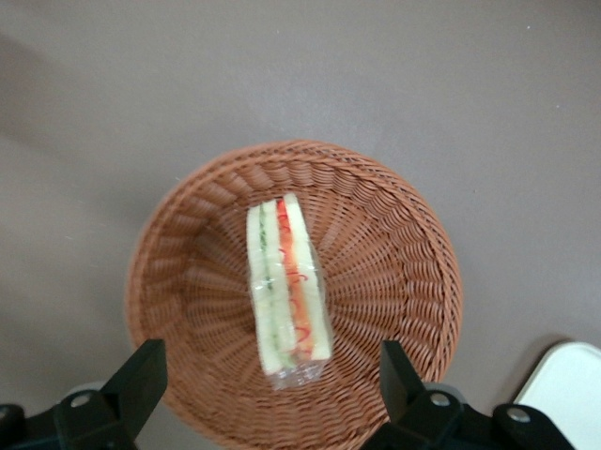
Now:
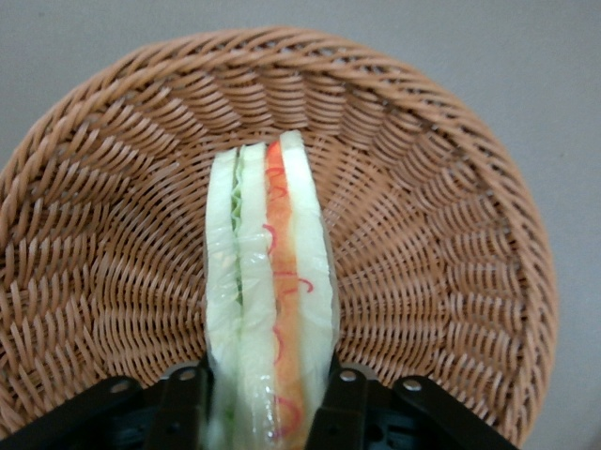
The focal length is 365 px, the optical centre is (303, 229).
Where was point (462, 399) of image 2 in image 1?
[415, 346]
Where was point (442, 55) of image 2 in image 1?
[394, 135]
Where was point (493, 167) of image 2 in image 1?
[419, 209]
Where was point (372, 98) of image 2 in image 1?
[348, 174]
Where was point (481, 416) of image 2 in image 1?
[425, 354]
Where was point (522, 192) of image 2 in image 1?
[436, 223]
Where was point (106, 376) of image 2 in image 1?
[193, 343]
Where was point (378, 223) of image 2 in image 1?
[359, 240]
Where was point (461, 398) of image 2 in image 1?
[415, 345]
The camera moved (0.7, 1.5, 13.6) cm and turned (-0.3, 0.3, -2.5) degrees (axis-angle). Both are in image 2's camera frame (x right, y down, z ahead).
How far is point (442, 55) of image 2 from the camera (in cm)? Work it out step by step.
Match in image 1: (394, 135)
Lens distortion: small
With the camera's turn undone = (394, 135) rotated by (0.3, -0.3, 2.5) degrees = (396, 137)
Shift in y = 137 - 55 = 82 px
Pixels from centre = 137 - 229 = -92 px
Depth = (focal length * move down - pixels from centre * move ahead) / shift = (365 * 1.5 - (-92) * 13.6) / 82 = (547.5 - (-1251.2)) / 82 = 1798.7 / 82 = 21.9 cm
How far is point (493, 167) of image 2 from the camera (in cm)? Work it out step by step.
Match in image 1: (419, 209)
Lens distortion: small
With the camera's turn undone = (419, 209) rotated by (0.3, -0.3, 2.5) degrees = (418, 212)
Shift in x = 418 - 493 = -75 px
Pixels from centre = 418 - 303 = 115 px
Depth = (focal length * move right - pixels from centre * move ahead) / shift = (365 * 0.7 - 115 * 13.6) / (-75) = (255.5 - 1564) / (-75) = -1308.5 / (-75) = 17.4 cm
